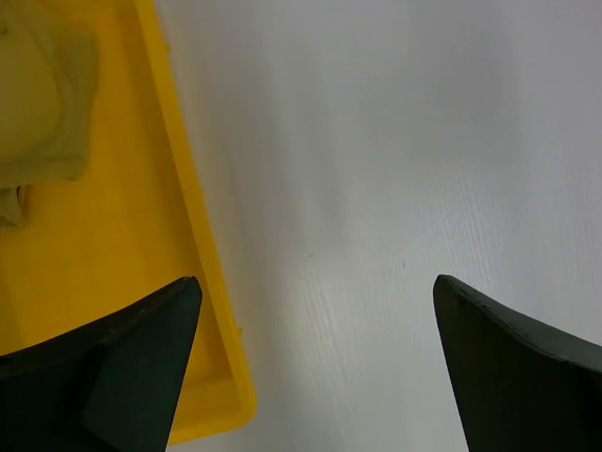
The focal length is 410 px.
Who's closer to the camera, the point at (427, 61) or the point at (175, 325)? point at (175, 325)
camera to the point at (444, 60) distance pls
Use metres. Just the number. 0.368
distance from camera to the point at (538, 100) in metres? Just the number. 0.373
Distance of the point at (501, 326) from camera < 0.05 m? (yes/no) no
